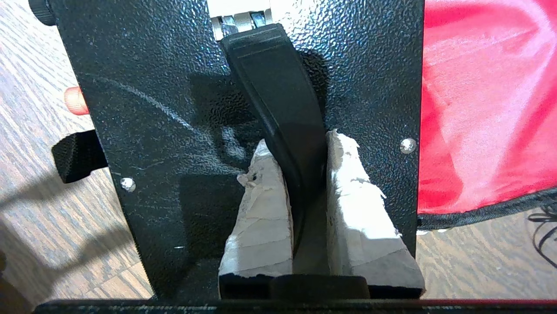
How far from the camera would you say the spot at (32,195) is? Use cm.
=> 34.5 centimeters
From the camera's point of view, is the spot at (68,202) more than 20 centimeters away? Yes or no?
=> yes
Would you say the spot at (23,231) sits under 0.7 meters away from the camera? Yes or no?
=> yes
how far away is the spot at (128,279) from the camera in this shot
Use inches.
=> 14.4 inches
